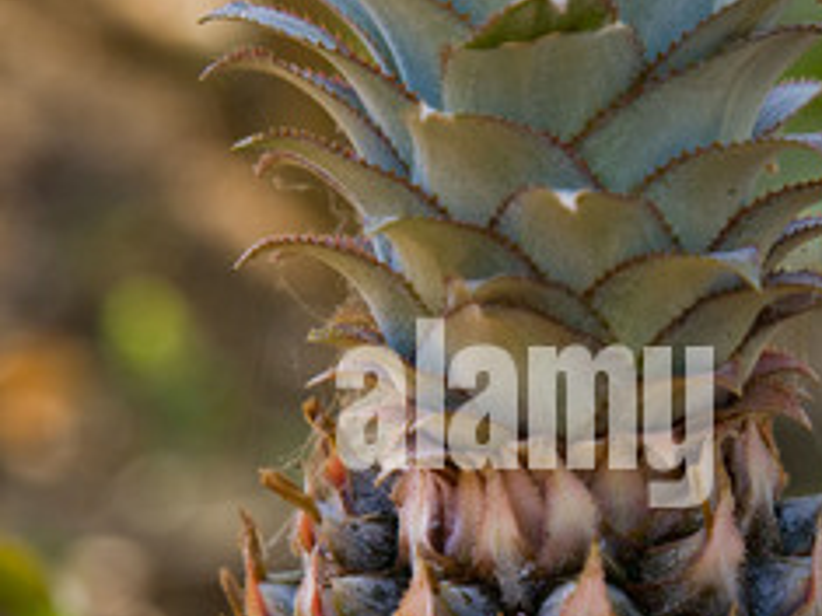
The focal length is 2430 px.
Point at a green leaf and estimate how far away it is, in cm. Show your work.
Position in the image: (690, 106)
Edge pixels: (592, 166), (820, 29)
Size in pixels = √((820 − 592)² + (166 − 29)²) = 266 px
Real size ≈ 3.6 cm
Depth = focal length × real size ÷ size in pixels = 2430 × 3.6 ÷ 266 = 32.9 cm
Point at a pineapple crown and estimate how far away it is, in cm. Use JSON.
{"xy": [561, 68], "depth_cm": 32.4}
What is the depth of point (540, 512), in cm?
33.7
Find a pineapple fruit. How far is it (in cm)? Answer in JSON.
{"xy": [519, 610], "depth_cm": 33.7}
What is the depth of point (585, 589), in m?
0.325
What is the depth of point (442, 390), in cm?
33.2
